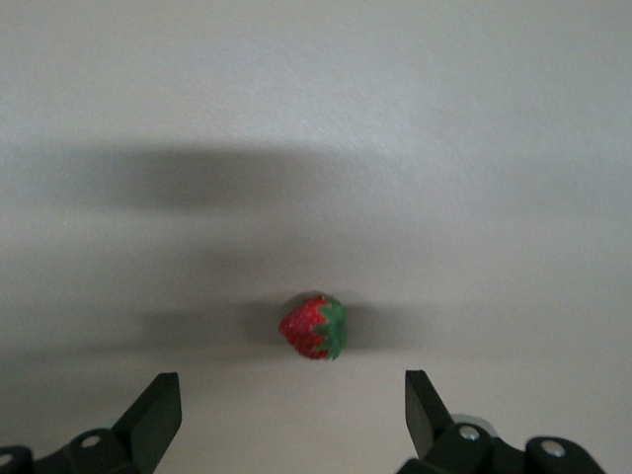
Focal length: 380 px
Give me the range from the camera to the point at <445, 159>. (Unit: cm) 20.1cm.
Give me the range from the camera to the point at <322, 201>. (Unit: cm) 20.1cm.
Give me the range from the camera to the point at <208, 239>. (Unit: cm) 20.1cm.
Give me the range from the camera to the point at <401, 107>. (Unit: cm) 19.4cm.
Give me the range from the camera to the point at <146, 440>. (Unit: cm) 12.0cm.
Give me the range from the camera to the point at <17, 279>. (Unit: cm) 19.7cm.
